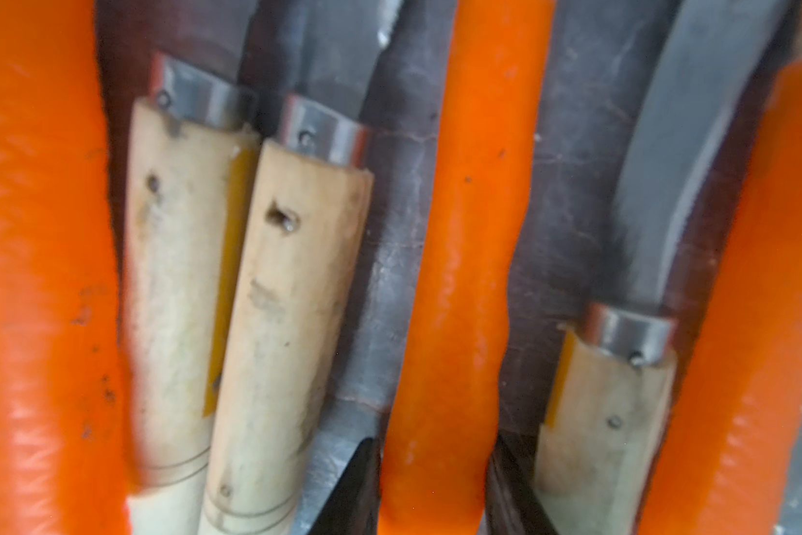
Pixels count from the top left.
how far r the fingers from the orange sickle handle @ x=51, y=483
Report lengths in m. 0.08
